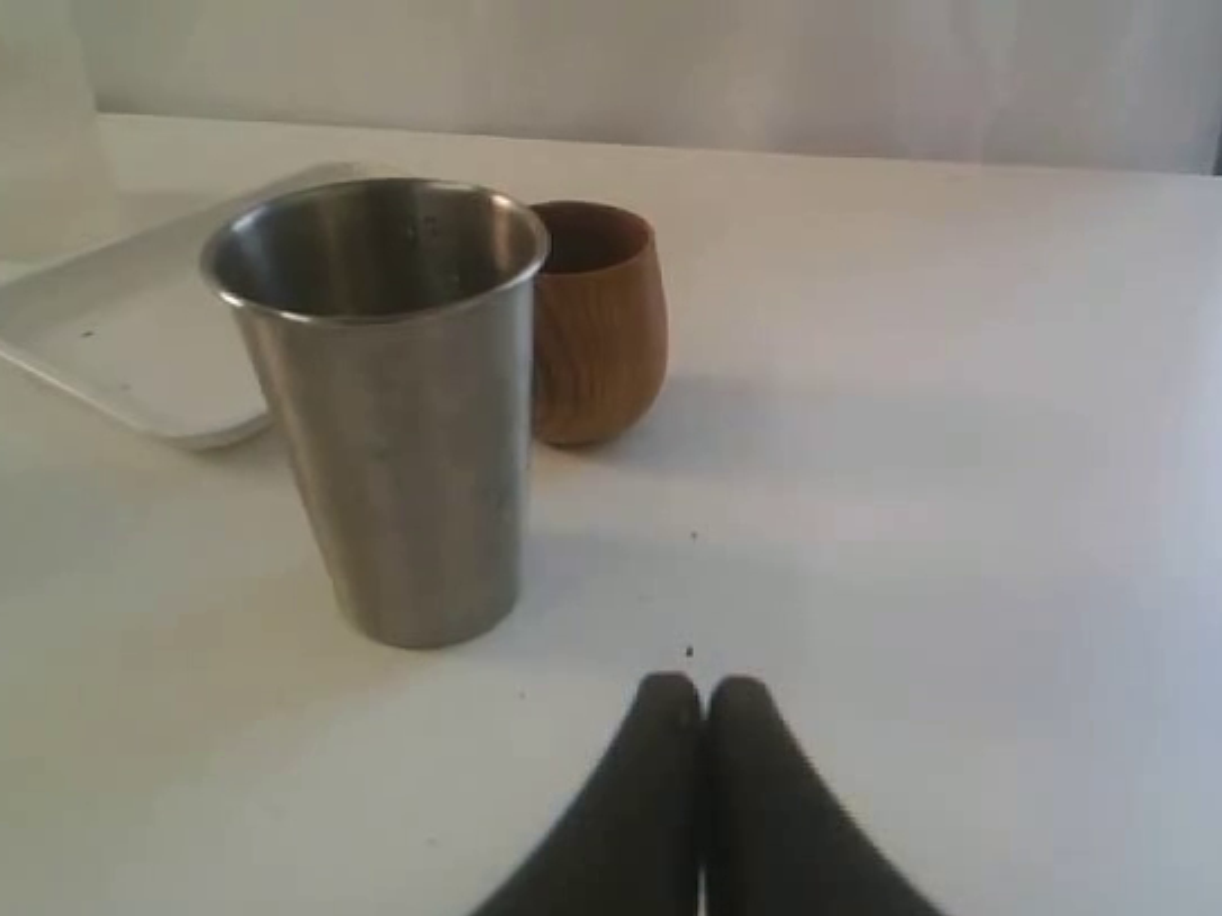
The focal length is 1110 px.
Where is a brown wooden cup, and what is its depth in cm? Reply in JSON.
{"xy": [592, 322], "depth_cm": 39.4}
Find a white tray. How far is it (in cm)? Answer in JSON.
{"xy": [115, 327], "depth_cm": 50.5}
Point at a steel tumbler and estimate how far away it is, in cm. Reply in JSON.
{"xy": [394, 410], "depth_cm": 27.5}
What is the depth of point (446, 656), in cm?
34.2
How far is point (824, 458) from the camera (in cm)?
43.6
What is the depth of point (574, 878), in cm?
7.8
